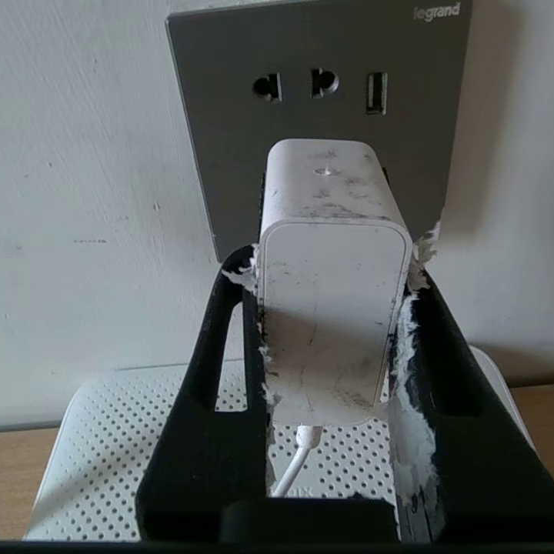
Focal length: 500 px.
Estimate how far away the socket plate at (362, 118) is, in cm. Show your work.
Real size ≈ 8.7 cm
Endpoints: (190, 136), (458, 108)
Apparent size = √((458 - 190)² + (136 - 108)²) = 269 px
Depth = focal length · real size / apparent size = 500 · 8.7 / 269 = 16.2 cm
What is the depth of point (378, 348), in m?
0.107
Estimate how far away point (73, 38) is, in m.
0.148
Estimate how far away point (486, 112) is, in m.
0.171
